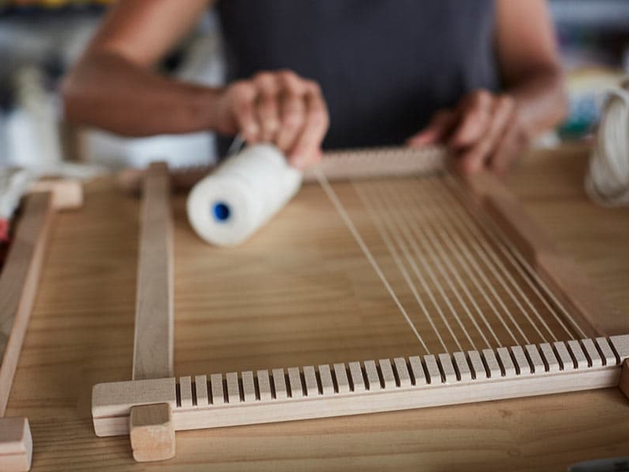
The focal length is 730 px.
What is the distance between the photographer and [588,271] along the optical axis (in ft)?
2.42

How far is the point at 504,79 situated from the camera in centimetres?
143

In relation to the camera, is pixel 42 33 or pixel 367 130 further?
pixel 42 33

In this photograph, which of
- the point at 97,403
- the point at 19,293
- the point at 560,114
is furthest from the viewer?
the point at 560,114

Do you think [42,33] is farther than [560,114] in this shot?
Yes

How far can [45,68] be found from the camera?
214 centimetres

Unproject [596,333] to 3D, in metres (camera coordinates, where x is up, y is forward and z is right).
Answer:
(-0.08, 0.61, 0.23)

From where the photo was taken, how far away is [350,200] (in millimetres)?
882

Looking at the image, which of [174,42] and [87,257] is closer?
[87,257]

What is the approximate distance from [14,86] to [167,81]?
3.95ft

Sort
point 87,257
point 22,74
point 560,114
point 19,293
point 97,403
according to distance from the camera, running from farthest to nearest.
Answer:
point 22,74 > point 560,114 > point 87,257 > point 19,293 > point 97,403

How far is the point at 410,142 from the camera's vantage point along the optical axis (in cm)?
98

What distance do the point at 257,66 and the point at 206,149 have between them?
3.42ft

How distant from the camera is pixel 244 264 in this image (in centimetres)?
76

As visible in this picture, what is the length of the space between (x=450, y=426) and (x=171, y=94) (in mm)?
674

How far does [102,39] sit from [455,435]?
2.85 feet

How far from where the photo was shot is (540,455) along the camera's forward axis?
1.70ft

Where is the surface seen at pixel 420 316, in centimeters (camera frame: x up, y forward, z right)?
(-7, 66, 10)

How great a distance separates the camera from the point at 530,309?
67 cm

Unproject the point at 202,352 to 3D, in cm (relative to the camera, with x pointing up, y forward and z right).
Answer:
(-10, 62, -10)

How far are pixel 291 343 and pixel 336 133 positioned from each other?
0.71 meters

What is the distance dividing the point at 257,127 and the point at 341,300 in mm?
287

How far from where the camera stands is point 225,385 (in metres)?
0.55
